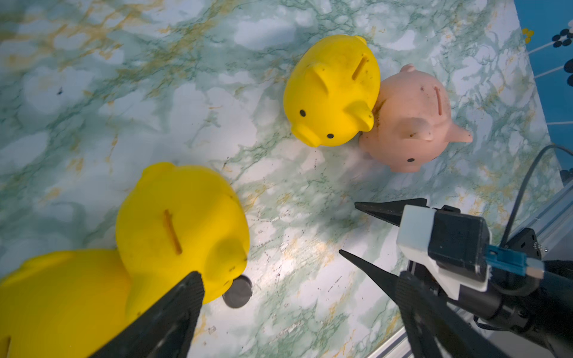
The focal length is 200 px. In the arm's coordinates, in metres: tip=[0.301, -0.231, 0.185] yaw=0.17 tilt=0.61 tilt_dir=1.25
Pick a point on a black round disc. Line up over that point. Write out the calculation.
Black round disc: at (237, 295)
Where the gripper would land: (254, 219)
Offset right in the image ~ -0.020 m
Offset up in the image ~ -0.084 m
Image right, in the arm's axes = (cos(yaw), sin(yaw)) = (cos(0.17), sin(0.17)) = (0.986, 0.169)
Image up, in the arm's axes = (-sin(yaw), cos(yaw)) = (-0.169, 0.986)
Move = offset right * image right + offset up * image up = -0.020 * (0.986, 0.169) + (-0.084) * (-0.169, 0.986) = (-0.006, -0.086) m
New position = tip + move = (0.301, -0.231) + (-0.006, -0.086) = (0.295, -0.317) m
Distance to move = sqrt((-0.006)**2 + (-0.086)**2) = 0.086 m
Already lined up (within 0.02 m)? 0.086 >= 0.02, so no
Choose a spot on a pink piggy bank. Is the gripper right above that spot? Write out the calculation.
Pink piggy bank: at (414, 129)
Where the gripper would land: (254, 219)
Offset right in the image ~ 0.152 m
Offset up in the image ~ 0.095 m
Image right, in the arm's axes = (cos(yaw), sin(yaw)) = (cos(0.17), sin(0.17)) = (0.986, 0.169)
Image up, in the arm's axes = (-sin(yaw), cos(yaw)) = (-0.169, 0.986)
Move = offset right * image right + offset up * image up = 0.152 * (0.986, 0.169) + 0.095 * (-0.169, 0.986) = (0.134, 0.119) m
New position = tip + move = (0.301, -0.231) + (0.134, 0.119) = (0.435, -0.112) m
Distance to move = sqrt(0.134**2 + 0.119**2) = 0.179 m
Lined up (within 0.02 m)? 0.179 >= 0.02, so no
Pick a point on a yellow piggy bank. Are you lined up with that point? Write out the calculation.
Yellow piggy bank: at (333, 85)
Where the gripper would land: (254, 219)
Offset right in the image ~ 0.056 m
Offset up in the image ~ 0.126 m
Image right, in the arm's axes = (cos(yaw), sin(yaw)) = (cos(0.17), sin(0.17)) = (0.986, 0.169)
Image up, in the arm's axes = (-sin(yaw), cos(yaw)) = (-0.169, 0.986)
Move = offset right * image right + offset up * image up = 0.056 * (0.986, 0.169) + 0.126 * (-0.169, 0.986) = (0.034, 0.134) m
New position = tip + move = (0.301, -0.231) + (0.034, 0.134) = (0.335, -0.097) m
Distance to move = sqrt(0.034**2 + 0.134**2) = 0.138 m
Lined up (within 0.02 m)? 0.138 >= 0.02, so no
